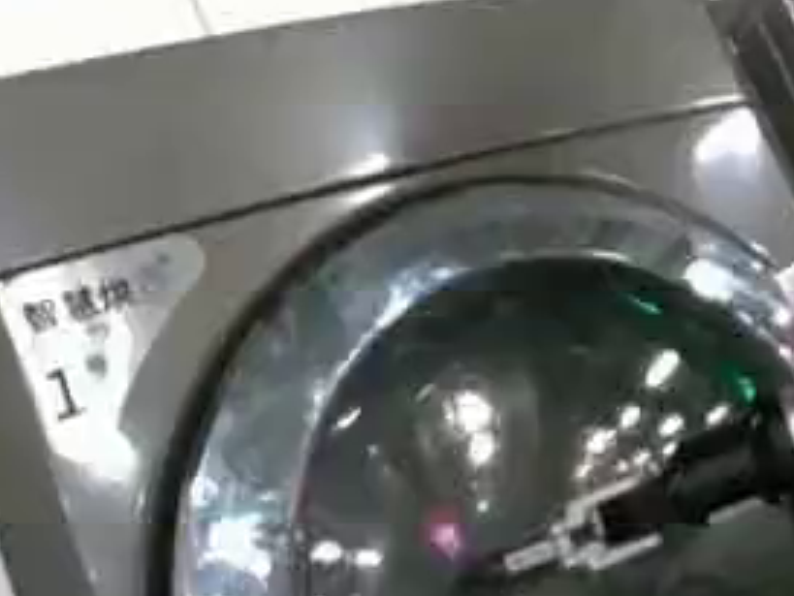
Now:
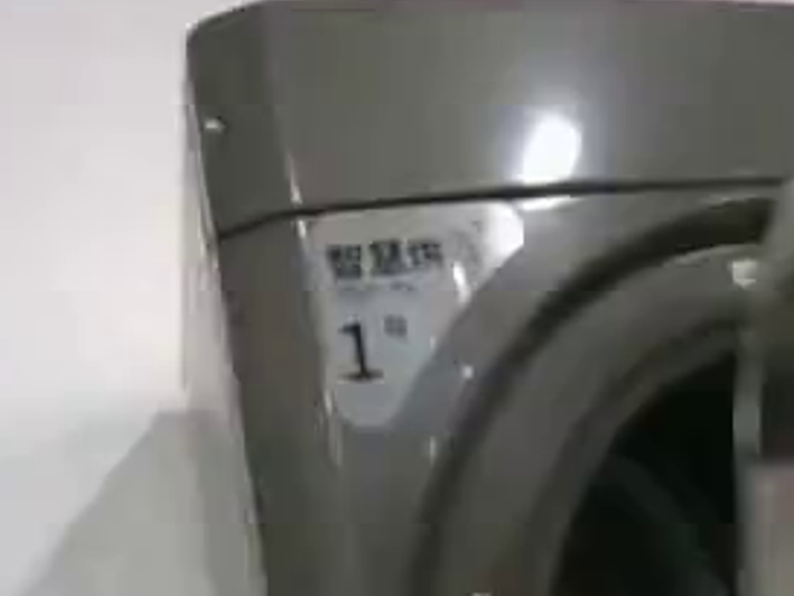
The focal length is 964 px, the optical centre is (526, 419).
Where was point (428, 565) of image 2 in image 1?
[163, 564]
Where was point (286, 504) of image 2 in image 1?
[29, 536]
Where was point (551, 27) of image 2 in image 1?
[210, 67]
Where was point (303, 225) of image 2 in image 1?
out of view
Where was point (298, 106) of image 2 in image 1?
out of view
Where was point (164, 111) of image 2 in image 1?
out of view
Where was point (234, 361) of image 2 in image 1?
out of view
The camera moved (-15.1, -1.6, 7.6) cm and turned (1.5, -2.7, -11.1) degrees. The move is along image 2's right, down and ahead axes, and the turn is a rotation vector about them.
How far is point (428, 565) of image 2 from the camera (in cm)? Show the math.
Same point in image 1: (163, 564)
Lens distortion: small
With the camera's turn undone = (163, 564) rotated by (-1.5, 2.7, 11.1) degrees = (190, 520)
Parallax in x = 190 − 428 = -238 px
Pixels from centre = 190 − 526 = -336 px
Depth = (focal length × move right − pixels from centre × move ahead) ÷ parallax = (964 × (-15.1) − (-336) × 7.6) ÷ (-238) = (-14556.4 − (-2553.6)) ÷ (-238) = -12002.8 ÷ (-238) = 50.4 cm
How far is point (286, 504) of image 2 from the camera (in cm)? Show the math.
Same point in image 1: (29, 536)
Lens distortion: small
With the camera's turn undone = (29, 536) rotated by (-1.5, 2.7, 11.1) degrees = (69, 467)
Parallax in x = 69 − 286 = -217 px
Pixels from centre = 69 − 526 = -457 px
Depth = (focal length × move right − pixels from centre × move ahead) ÷ parallax = (964 × (-15.1) − (-457) × 7.6) ÷ (-217) = (-14556.4 − (-3473.2)) ÷ (-217) = -11083.2 ÷ (-217) = 51.1 cm
